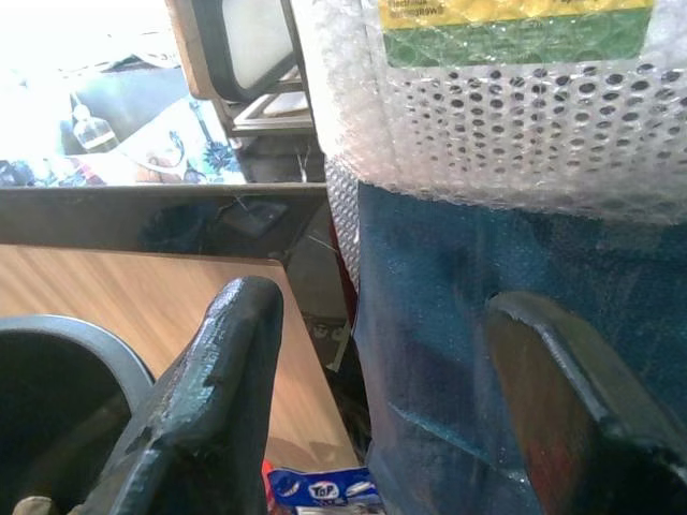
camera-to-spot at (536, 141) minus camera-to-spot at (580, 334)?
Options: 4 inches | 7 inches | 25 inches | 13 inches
4 inches
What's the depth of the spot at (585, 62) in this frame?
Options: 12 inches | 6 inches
6 inches
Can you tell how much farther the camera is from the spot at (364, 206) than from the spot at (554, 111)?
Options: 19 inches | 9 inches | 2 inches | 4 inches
4 inches
